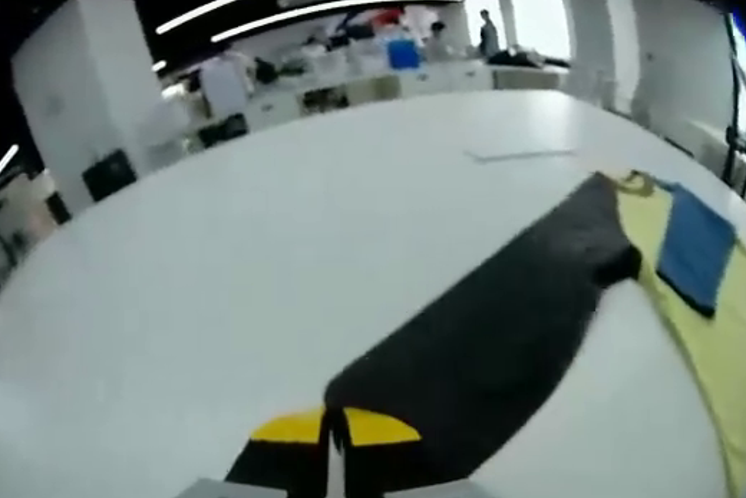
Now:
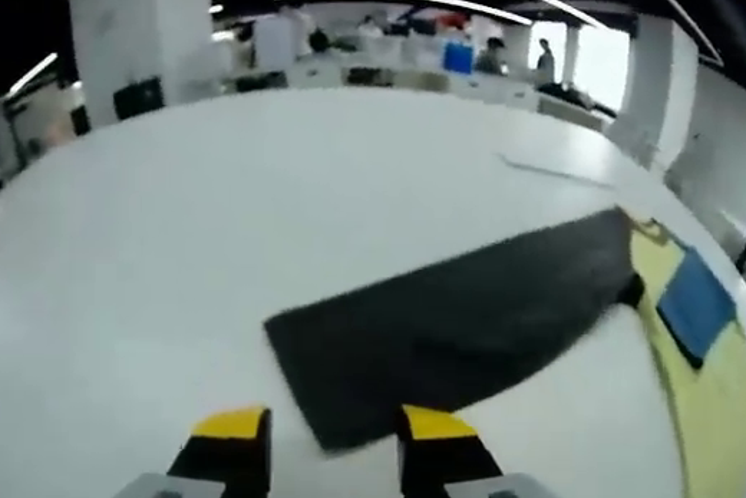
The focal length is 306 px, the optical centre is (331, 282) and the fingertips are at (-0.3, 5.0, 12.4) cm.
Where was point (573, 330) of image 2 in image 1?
[582, 324]
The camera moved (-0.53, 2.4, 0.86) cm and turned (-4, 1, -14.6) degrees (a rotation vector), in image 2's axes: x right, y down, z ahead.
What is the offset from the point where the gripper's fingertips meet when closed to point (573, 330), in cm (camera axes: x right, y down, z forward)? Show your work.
In image 1: (582, 324)
Lens distortion: too large to triangulate
Depth by eye ≈ 15.9 cm
Right of the camera ≈ 16.5 cm
Down from the camera ≈ 3.3 cm
From the fingertips = (right, down, depth) - fingertips = (16.5, 3.3, 15.9) - (-0.3, 5.0, 12.4) = (16.8, -1.7, 3.5) cm
If I closed now, would that point be between the fingertips? no
